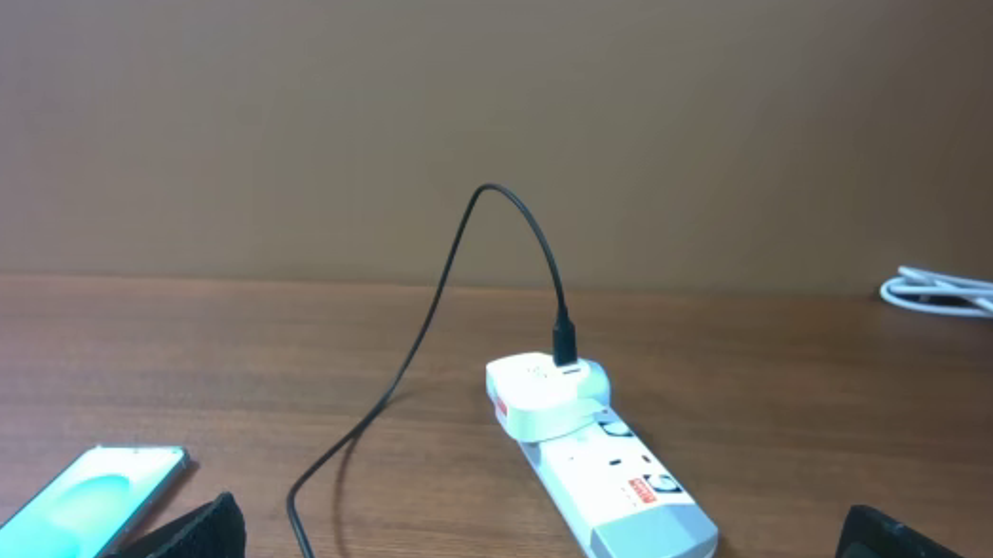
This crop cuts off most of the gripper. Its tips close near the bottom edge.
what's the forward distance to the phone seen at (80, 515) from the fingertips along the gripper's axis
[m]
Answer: 0.186 metres
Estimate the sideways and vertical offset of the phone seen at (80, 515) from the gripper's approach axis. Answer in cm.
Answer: left by 25.6 centimetres, then down by 17.4 centimetres
